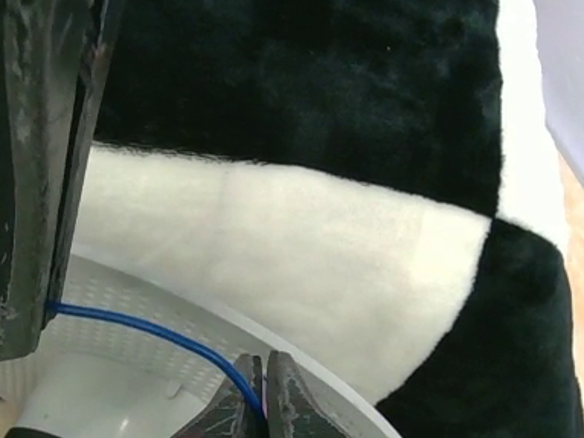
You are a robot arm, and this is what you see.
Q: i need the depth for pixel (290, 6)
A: about 24.1 cm
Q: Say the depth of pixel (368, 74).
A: about 24.3 cm
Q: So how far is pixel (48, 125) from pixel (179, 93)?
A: about 15.3 cm
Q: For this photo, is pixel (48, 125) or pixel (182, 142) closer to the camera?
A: pixel (48, 125)
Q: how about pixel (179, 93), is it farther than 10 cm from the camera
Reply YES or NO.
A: YES
